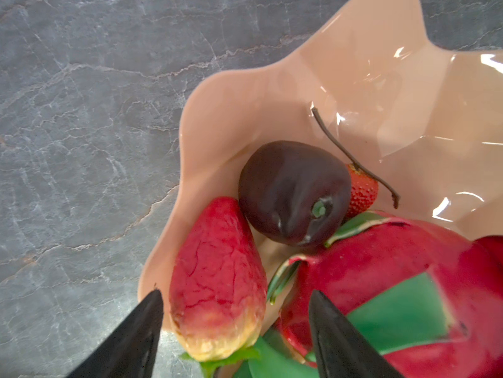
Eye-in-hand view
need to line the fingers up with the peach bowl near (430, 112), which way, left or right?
right
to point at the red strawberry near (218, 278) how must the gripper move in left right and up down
left: 0.6 centimeters, up: 1.0 centimeters
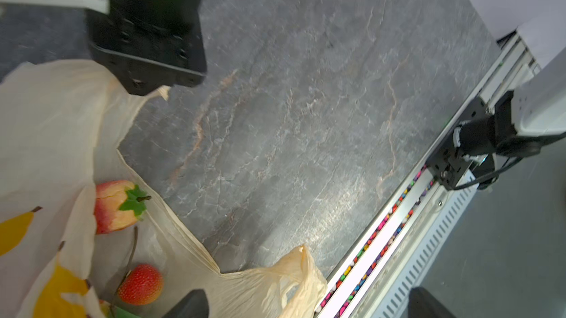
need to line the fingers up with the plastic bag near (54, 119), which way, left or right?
left
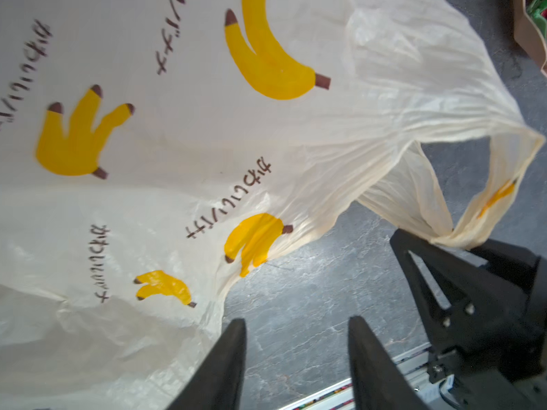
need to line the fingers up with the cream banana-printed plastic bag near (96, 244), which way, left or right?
left
